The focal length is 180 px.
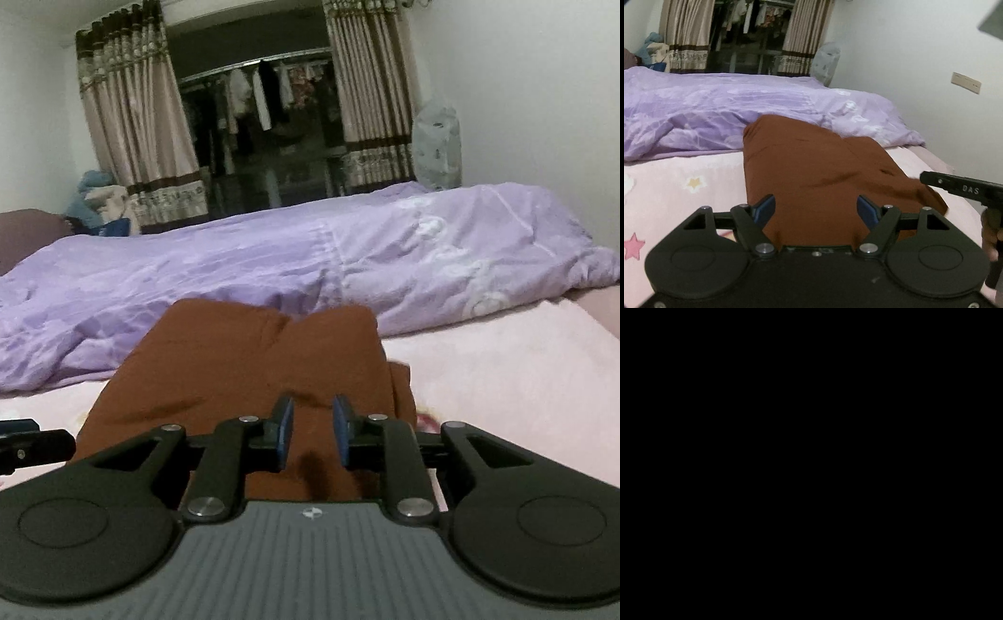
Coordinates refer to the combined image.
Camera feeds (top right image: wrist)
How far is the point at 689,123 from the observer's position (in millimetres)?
376

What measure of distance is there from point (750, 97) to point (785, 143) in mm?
396

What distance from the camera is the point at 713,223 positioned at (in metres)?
0.07

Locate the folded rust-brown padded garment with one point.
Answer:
(813, 170)

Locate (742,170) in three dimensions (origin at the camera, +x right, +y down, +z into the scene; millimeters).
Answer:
(-167, 40, 359)

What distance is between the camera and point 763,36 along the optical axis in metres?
2.59

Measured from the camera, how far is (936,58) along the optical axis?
1024mm

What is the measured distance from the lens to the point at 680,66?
1.42 metres

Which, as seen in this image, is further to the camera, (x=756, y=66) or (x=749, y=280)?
(x=756, y=66)

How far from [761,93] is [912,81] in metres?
1.28

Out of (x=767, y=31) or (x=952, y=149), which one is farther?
(x=767, y=31)

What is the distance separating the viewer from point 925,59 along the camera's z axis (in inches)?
43.90

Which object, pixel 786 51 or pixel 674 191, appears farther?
pixel 786 51

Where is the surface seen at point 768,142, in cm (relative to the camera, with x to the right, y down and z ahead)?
(-8.7, -1.7, 29.4)

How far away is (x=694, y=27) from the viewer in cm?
130.8

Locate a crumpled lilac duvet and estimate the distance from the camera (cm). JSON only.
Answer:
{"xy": [742, 114], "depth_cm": 45.4}

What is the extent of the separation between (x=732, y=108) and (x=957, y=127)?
1.35 meters

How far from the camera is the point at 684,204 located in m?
0.23

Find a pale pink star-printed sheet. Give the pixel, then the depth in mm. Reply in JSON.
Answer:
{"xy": [683, 184], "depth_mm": 268}
